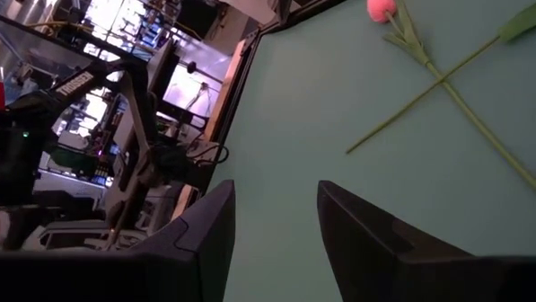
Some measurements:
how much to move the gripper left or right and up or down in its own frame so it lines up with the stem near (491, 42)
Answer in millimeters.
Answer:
214 mm right and 48 mm up
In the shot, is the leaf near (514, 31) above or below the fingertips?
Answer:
above
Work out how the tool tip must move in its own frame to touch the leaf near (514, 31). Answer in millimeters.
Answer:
219 mm right, 57 mm up and 175 mm forward
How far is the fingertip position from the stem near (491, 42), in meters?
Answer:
approx. 0.291 m
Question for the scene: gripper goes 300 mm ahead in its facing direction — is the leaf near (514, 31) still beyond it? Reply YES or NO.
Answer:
NO
